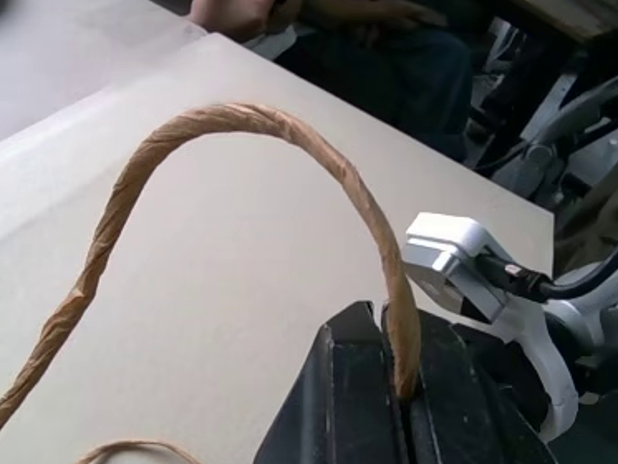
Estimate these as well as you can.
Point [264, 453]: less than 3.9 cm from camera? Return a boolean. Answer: false
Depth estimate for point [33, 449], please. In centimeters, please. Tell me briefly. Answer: The camera is separated from point [33, 449] by 25.4 cm.
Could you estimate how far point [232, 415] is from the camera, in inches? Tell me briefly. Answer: From the viewpoint of this photo, point [232, 415] is 11.8 in away.
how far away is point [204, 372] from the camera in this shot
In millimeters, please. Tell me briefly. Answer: In camera coordinates, point [204, 372] has a depth of 315 mm.
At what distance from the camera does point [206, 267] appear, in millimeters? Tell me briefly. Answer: Point [206, 267] has a depth from the camera of 376 mm.
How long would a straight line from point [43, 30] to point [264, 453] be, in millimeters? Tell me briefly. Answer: From point [43, 30] to point [264, 453] it is 524 mm.
